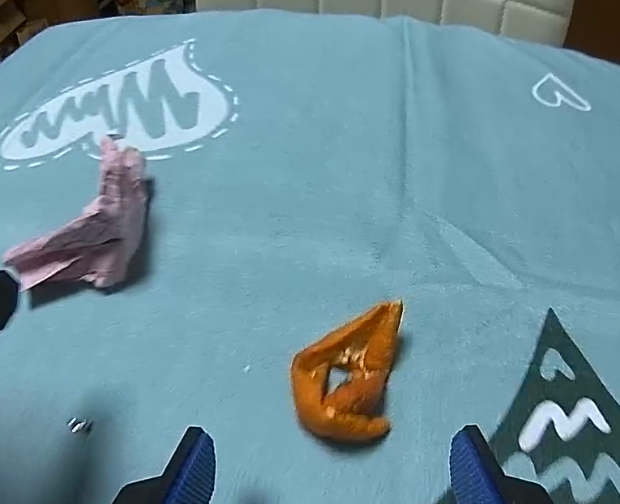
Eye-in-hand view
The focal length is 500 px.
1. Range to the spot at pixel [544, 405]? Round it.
0.15 m.
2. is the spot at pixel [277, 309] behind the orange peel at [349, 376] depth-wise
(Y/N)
Y.
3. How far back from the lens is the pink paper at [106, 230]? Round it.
0.19 m.
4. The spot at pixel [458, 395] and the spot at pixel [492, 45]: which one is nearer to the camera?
The spot at pixel [458, 395].
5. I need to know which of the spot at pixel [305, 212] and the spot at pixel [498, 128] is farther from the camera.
The spot at pixel [498, 128].
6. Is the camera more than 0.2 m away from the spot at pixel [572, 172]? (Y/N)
Y.
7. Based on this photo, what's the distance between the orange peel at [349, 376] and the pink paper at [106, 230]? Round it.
0.11 m.
